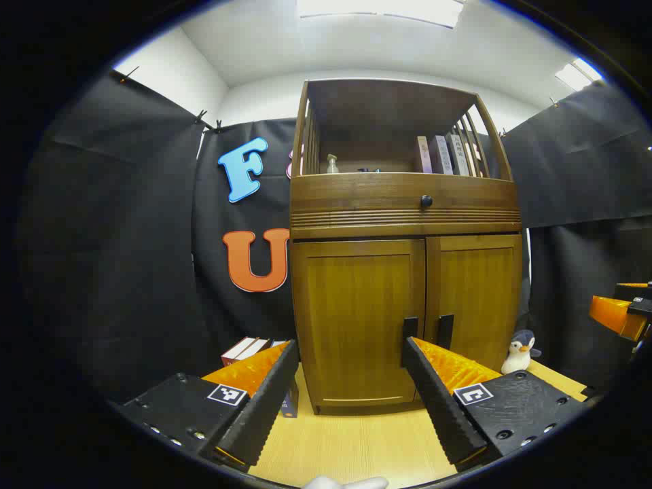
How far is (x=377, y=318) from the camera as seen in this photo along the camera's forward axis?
0.40 m

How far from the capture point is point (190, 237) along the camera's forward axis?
0.81 meters

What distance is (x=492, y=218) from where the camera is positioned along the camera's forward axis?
14.85 inches

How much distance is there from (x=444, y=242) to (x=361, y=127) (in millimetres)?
604

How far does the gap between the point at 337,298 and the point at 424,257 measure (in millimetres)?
195

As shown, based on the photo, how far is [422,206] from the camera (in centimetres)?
39.8

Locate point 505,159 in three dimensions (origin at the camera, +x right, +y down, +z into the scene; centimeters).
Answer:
(45.9, -26.1, 38.3)

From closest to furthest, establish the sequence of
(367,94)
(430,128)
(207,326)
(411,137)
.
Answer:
(367,94)
(430,128)
(411,137)
(207,326)

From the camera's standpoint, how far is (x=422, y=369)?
0.10m

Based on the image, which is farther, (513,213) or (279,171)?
(279,171)

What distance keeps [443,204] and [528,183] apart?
921 millimetres

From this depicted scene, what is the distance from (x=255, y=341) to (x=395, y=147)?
949 mm

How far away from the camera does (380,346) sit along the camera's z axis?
40.4 cm

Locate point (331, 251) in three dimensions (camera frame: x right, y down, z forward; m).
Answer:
(0.011, 0.015, 0.411)

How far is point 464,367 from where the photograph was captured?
3.23 inches

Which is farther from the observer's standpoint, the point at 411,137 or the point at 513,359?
the point at 411,137

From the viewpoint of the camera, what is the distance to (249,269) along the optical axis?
34.65 inches

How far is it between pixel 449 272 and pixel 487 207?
0.19 metres

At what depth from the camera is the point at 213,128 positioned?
90.3 cm

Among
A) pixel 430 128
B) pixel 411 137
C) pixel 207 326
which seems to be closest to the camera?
pixel 430 128

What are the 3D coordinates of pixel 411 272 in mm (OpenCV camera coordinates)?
(166, 62, 399)

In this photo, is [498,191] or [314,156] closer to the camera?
[498,191]

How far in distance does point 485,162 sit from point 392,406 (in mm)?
891
